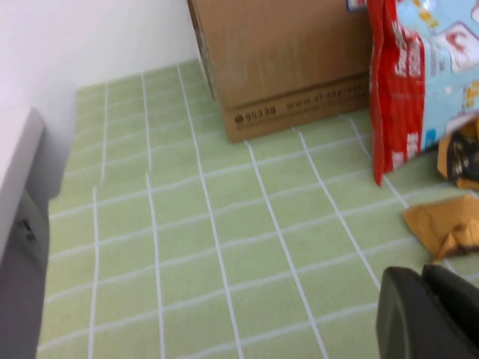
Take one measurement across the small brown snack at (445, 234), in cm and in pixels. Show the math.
Real size ~ 3.8 cm
Edge pixels: (439, 201), (450, 255)
Size in the image = sqrt((450 - 439)**2 + (255 - 201)**2) = 55 px
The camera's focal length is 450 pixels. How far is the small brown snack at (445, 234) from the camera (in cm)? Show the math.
Depth = focal length * real size / size in the image = 450 * 3.8 / 55 = 31.1 cm
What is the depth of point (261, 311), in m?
0.298
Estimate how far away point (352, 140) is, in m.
0.421
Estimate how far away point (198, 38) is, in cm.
39.5
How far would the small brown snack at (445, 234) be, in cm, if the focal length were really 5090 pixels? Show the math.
Depth = focal length * real size / size in the image = 5090 * 3.8 / 55 = 351.7 cm
